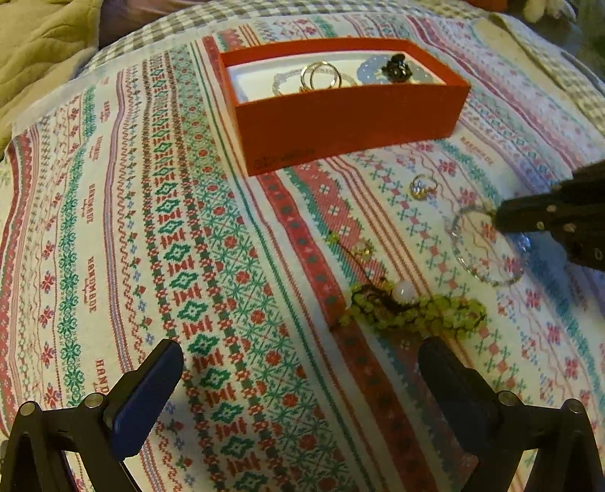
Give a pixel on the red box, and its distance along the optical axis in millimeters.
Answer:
(348, 117), 155 millimeters

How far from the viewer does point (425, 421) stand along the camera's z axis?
98 millimetres

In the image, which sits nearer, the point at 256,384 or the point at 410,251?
the point at 256,384

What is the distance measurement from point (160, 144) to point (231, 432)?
0.208m

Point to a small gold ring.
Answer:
(422,186)

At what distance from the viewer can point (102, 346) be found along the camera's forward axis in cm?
11.4

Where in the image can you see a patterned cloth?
(151, 226)

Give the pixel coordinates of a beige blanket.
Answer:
(34,45)

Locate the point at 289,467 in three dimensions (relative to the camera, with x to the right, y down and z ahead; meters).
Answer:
(-0.005, 0.093, 0.091)

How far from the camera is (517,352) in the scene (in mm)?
106

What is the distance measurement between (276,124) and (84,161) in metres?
0.205

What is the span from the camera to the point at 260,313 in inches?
4.98

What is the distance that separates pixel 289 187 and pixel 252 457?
0.487 feet

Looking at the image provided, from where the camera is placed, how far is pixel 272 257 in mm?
140

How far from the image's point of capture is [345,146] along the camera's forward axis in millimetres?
174

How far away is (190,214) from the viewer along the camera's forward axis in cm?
15.4

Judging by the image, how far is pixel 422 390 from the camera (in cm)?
10.6

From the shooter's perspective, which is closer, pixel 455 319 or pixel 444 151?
pixel 455 319

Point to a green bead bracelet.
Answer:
(416,312)

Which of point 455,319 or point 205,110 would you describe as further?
point 205,110

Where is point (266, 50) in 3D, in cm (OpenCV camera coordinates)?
(-2.8, -16.2, 17.2)
